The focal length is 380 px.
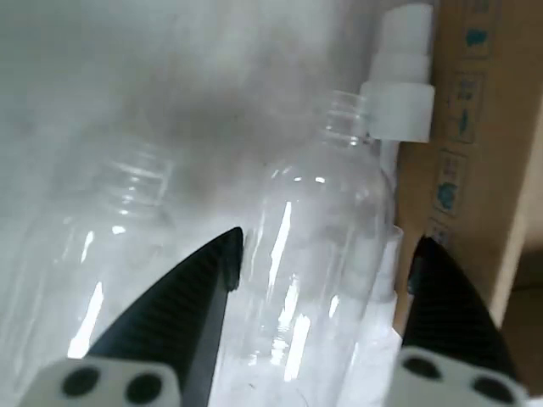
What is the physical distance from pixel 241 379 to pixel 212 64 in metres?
0.129

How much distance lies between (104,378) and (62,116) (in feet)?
0.292

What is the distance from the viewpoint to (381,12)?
137mm

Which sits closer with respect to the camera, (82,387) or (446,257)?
(82,387)

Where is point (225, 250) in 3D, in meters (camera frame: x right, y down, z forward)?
(-0.018, 0.015, 0.126)

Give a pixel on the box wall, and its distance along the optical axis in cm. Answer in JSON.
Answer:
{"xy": [475, 127], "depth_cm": 11.4}

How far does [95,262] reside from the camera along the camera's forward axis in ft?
0.469

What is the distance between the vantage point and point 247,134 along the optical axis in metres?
0.142

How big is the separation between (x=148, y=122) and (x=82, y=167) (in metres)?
0.027

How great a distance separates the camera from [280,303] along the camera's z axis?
0.162 meters

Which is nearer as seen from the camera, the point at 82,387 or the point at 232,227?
the point at 82,387

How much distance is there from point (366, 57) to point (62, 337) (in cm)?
15.7

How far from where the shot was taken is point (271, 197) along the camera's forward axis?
0.151 metres

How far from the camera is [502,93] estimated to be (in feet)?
0.336

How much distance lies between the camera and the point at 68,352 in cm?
14.9

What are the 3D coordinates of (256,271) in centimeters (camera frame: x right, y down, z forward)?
(-0.9, 2.8, 15.8)

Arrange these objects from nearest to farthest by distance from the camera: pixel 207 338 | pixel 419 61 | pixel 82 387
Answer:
pixel 82 387, pixel 207 338, pixel 419 61

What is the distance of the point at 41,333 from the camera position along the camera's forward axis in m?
0.146
